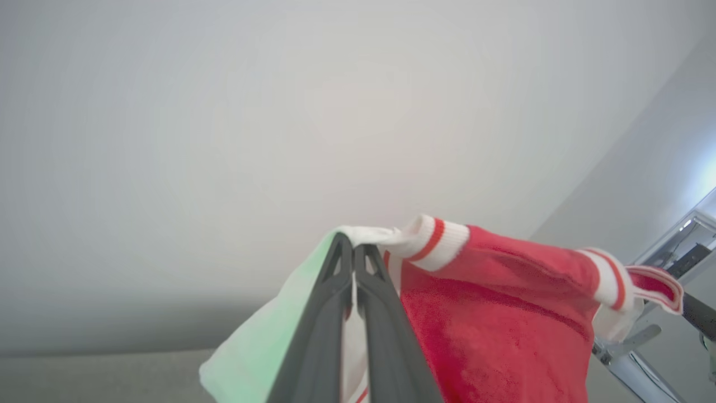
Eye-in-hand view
how far away is pixel (552, 235) from pixel (531, 232)
Use inches.
3.0 inches
what is distance of pixel (362, 78) to the camera
Use inches.
10.9 inches
Is pixel (299, 59) less than 20 inches away from where the picture was taken? Reply YES or NO.
YES
Can you tell me which is farther away, pixel (552, 235) or pixel (345, 60)?
pixel (552, 235)
In this image, which is closer: pixel (531, 232) or pixel (363, 20)?
pixel (363, 20)
From pixel (299, 59), how far is pixel (358, 99) in inches?
2.8 inches
How far from the camera would you say pixel (358, 99) is in inches?
11.4 inches
